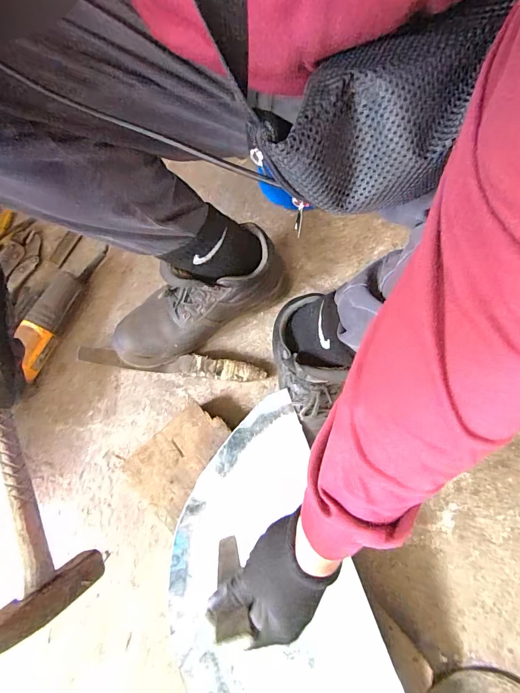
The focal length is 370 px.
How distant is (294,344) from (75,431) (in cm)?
37.8

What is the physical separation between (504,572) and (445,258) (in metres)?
0.577

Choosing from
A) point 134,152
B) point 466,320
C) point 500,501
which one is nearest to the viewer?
point 466,320

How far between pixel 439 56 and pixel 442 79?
0.42 inches

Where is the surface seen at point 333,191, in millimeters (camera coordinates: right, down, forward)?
(47, -99, 235)

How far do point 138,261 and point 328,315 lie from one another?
0.399 meters

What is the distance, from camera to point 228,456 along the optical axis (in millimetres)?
515

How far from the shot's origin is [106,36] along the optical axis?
0.314 meters

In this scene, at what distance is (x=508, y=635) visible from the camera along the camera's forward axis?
1.707 feet

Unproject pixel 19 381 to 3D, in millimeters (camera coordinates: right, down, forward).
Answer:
(-161, 23, 247)

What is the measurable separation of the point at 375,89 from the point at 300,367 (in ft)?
1.007

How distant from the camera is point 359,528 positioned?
259 millimetres

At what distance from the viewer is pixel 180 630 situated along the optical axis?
48.4cm

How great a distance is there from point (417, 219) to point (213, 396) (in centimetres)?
40.9

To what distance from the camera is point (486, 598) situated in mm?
532

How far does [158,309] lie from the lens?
1.898 ft

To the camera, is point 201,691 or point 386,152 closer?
point 386,152

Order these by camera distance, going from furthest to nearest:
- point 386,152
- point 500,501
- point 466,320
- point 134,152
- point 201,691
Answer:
point 500,501, point 201,691, point 134,152, point 386,152, point 466,320

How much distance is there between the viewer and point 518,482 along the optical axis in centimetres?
57.8

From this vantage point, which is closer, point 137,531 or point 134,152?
point 134,152

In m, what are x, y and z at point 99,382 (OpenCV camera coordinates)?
(-0.265, 0.060, 0.612)

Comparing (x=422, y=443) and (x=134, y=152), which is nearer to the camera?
(x=422, y=443)

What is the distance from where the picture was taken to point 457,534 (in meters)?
0.544
